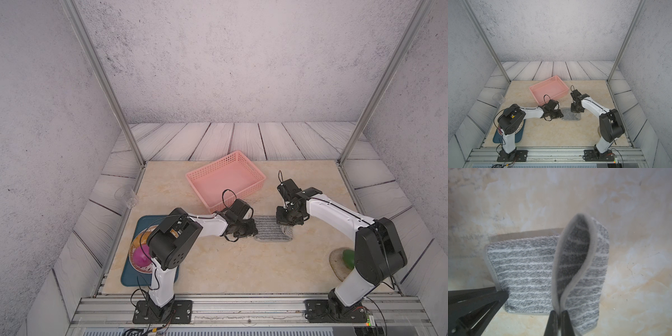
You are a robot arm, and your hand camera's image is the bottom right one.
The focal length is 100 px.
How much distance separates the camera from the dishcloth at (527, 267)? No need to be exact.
145 mm.
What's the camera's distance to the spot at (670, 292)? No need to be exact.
138 mm.
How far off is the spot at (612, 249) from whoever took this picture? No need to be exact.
138 mm.
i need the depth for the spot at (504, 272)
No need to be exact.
151 mm.
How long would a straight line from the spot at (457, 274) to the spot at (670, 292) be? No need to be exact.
363 mm.
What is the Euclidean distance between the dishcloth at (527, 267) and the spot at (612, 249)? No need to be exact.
128 mm.
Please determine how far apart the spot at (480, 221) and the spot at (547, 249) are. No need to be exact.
117 mm.
